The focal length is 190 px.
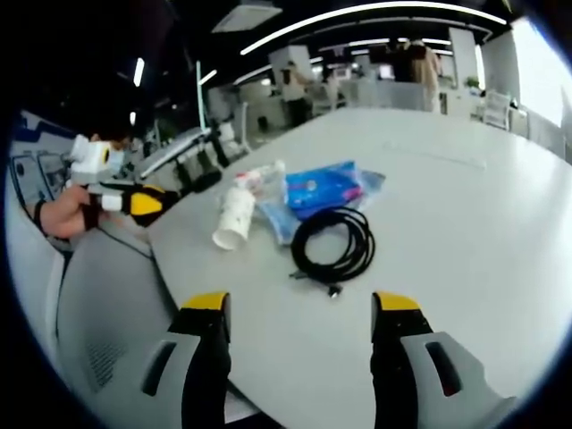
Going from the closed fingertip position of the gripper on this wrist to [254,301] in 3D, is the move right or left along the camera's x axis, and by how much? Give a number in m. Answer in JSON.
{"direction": "left", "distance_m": 0.058}

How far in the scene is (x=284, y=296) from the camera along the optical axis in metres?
0.203

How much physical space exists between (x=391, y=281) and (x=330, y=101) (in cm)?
299.3

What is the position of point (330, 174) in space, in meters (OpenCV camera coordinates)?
(0.064, -0.062, 0.326)

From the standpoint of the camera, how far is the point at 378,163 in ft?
1.275

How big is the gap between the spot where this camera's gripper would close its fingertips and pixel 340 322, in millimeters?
75

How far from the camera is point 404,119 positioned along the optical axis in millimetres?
643

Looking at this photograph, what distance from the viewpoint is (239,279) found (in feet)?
0.778

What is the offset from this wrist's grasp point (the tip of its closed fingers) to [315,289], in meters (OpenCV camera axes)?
(0.014, 0.034, 0.073)

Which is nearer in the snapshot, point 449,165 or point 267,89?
point 449,165

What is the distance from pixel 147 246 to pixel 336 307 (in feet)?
1.335

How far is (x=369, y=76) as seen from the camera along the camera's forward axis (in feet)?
8.188

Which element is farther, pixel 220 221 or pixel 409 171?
pixel 409 171

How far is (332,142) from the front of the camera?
0.551 meters

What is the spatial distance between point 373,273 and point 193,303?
0.186m

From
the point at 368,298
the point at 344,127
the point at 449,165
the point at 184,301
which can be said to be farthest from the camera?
the point at 344,127

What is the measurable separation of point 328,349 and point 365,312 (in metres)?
0.052

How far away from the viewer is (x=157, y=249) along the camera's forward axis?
0.338 metres

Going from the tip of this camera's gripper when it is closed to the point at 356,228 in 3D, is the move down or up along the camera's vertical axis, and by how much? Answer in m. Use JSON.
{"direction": "up", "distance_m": 0.032}

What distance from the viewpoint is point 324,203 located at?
30.1cm

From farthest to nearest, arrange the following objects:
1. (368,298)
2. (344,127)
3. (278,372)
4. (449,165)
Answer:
(344,127)
(449,165)
(368,298)
(278,372)

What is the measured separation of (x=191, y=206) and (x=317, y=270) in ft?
1.285

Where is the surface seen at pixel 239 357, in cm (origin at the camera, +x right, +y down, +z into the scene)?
(-5.7, 15.4, 15.0)

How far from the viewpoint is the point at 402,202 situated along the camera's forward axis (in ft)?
0.891

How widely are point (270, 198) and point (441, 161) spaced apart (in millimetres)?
404

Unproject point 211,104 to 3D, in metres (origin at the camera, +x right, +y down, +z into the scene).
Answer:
(-1.880, -2.423, 3.554)

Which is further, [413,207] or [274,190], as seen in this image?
[274,190]
